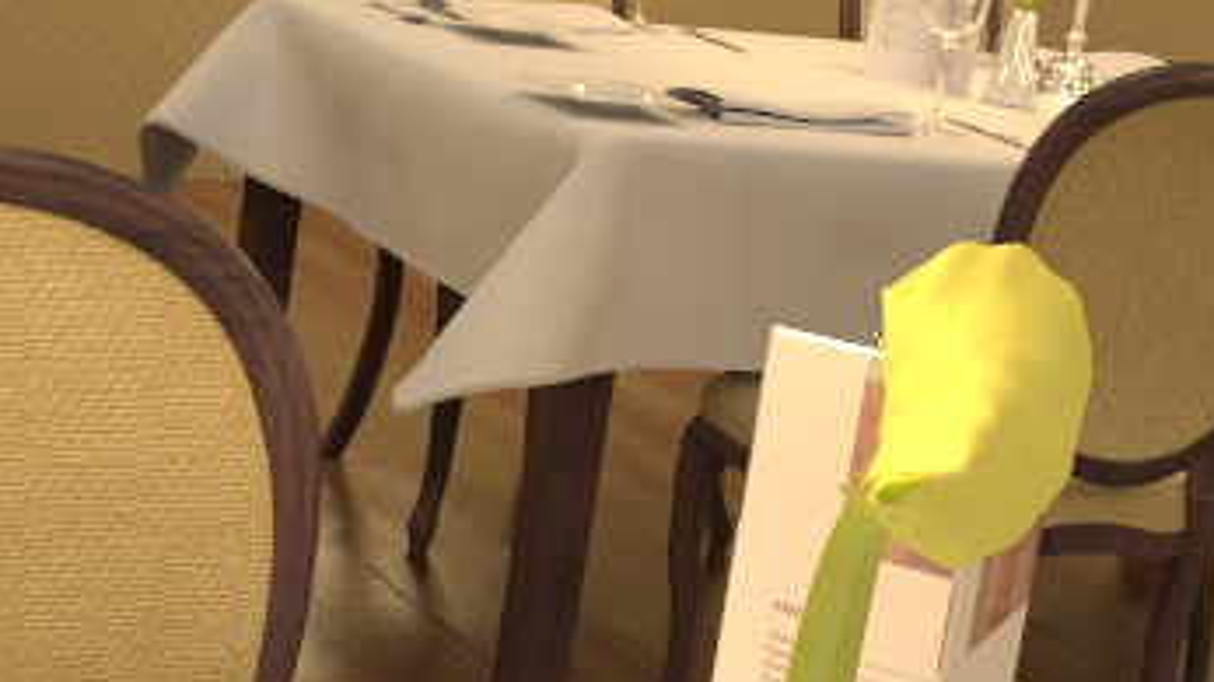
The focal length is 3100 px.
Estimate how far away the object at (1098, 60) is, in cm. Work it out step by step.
Edges: (982, 87), (1165, 57)
Actual span ≈ 28.3 cm
Span in pixels = √((1165 − 982)² + (87 − 57)²) = 185 px
Distance from the camera = focal length × actual span / span in pixels = 3100 × 28.3 / 185 = 474.2 cm
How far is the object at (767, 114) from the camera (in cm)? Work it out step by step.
Edges: (654, 98), (914, 129)
Actual span ≈ 31.6 cm
Span in pixels = √((914 − 654)² + (129 − 98)²) = 262 px
Distance from the camera = focal length × actual span / span in pixels = 3100 × 31.6 / 262 = 373.9 cm
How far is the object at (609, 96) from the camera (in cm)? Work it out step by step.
Edges: (526, 88), (695, 106)
Actual span ≈ 19.7 cm
Span in pixels = √((695 − 526)² + (106 − 88)²) = 170 px
Distance from the camera = focal length × actual span / span in pixels = 3100 × 19.7 / 170 = 359.2 cm
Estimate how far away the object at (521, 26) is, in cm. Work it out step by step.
Edges: (453, 16), (576, 33)
Actual span ≈ 16.5 cm
Span in pixels = √((576 − 453)² + (33 − 16)²) = 124 px
Distance from the camera = focal length × actual span / span in pixels = 3100 × 16.5 / 124 = 412.5 cm
